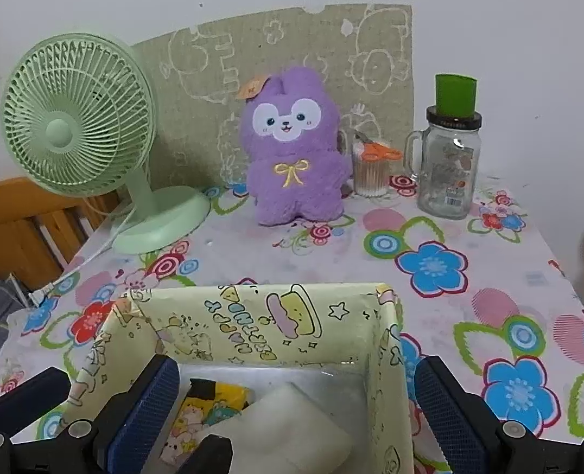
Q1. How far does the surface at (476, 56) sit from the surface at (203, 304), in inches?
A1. 20.0 inches

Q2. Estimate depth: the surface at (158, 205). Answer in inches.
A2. 20.0 inches

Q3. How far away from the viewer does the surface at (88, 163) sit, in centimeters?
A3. 32.9 centimeters

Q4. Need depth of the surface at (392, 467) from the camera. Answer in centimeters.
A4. 11.8 centimeters

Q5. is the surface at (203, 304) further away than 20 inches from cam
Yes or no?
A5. No

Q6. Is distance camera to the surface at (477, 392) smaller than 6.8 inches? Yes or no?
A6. No

